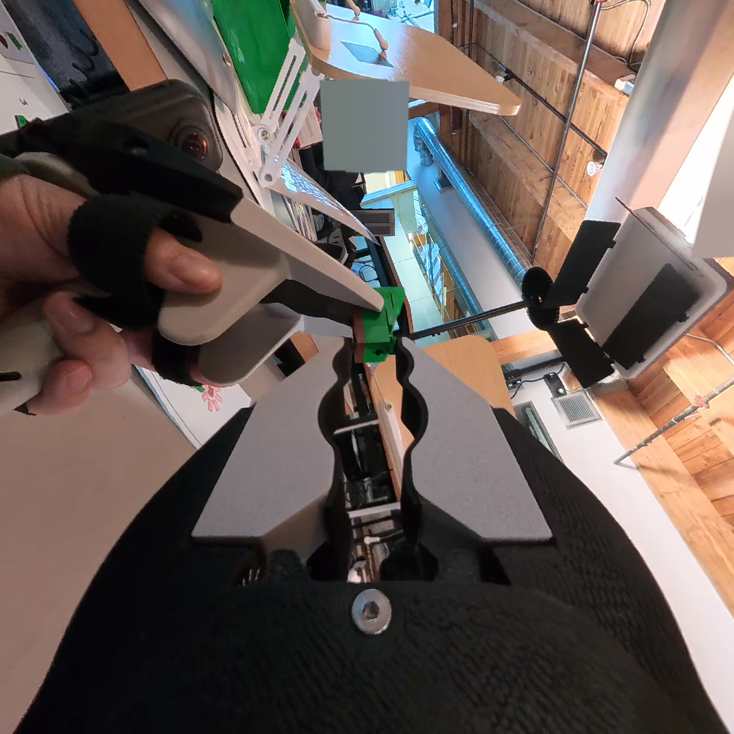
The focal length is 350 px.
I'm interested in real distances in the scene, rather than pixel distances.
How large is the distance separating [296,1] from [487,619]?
650mm

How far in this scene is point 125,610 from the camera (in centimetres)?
5.4

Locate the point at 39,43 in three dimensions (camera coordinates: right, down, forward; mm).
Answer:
(-983, -972, 1083)

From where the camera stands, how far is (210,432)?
0.336 m

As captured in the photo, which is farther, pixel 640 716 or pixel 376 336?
pixel 376 336

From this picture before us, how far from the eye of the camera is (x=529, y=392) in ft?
13.621

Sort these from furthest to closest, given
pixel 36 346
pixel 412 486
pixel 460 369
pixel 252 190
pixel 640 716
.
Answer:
pixel 460 369 → pixel 252 190 → pixel 36 346 → pixel 412 486 → pixel 640 716

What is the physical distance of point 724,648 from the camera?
2.728m

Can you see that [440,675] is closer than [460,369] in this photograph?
Yes

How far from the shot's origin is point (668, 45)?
1.534 meters

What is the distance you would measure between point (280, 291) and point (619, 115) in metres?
4.247

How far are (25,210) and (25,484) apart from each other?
5.22 inches

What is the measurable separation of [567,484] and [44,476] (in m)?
0.234

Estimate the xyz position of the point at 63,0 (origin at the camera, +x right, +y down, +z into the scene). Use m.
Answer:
(-1.090, -1.320, 1.296)

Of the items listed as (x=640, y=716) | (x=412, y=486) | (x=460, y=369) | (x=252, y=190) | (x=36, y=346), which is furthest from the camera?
(x=460, y=369)

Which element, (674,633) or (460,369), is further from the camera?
(460,369)

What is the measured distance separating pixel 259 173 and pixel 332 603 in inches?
20.76

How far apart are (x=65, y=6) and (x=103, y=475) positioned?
1.981 meters

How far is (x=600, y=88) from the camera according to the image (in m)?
2.828

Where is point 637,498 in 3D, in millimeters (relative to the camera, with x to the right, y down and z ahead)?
(2715, 1318, 3374)

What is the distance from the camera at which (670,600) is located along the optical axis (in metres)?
2.946

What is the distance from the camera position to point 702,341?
2.754 meters

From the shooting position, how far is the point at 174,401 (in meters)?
0.295
